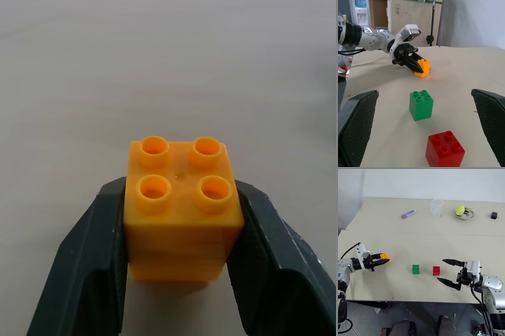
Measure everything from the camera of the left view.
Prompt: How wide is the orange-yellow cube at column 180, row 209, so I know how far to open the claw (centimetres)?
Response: 3.1 centimetres.

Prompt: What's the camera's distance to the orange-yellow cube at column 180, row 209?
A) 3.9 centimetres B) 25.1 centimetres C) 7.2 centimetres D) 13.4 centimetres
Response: C

